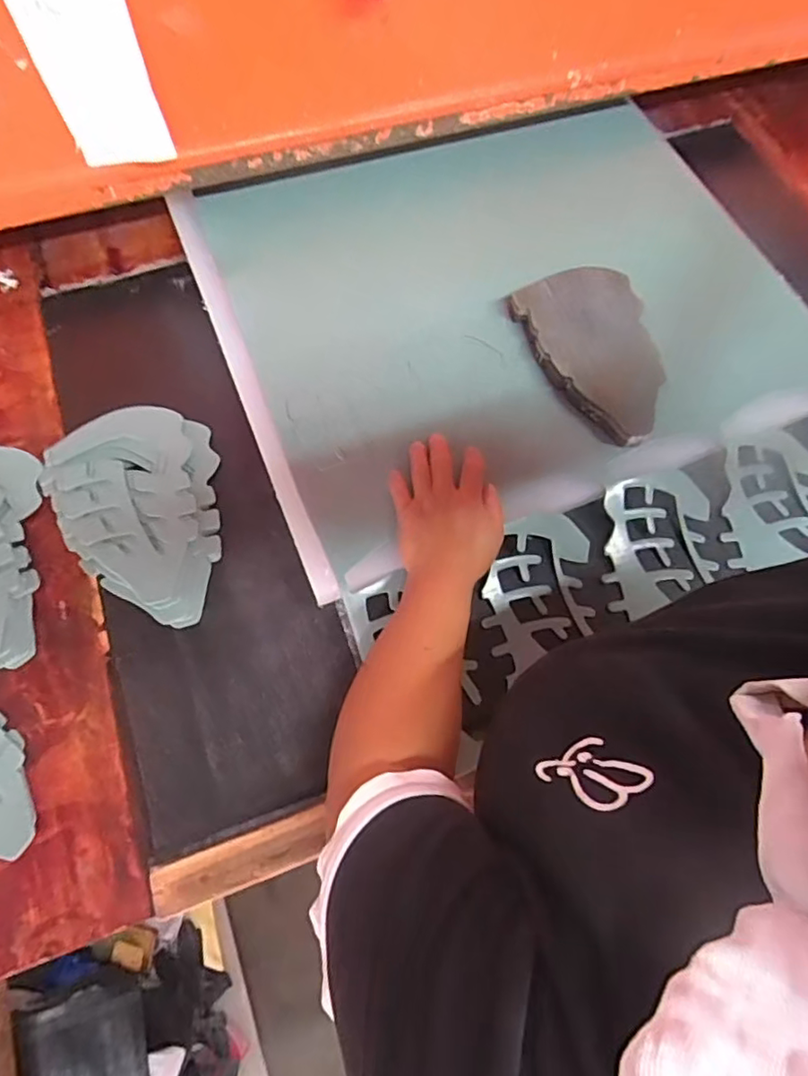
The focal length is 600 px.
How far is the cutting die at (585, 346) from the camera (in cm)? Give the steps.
Edges: (550, 274), (645, 438)
True size ≈ 18.4 cm
Size in pixels = √((645 − 550)² + (438 − 274)²) = 190 px
Depth = focal length × true size ÷ size in pixels = 600 × 18.4 ÷ 190 = 58.1 cm
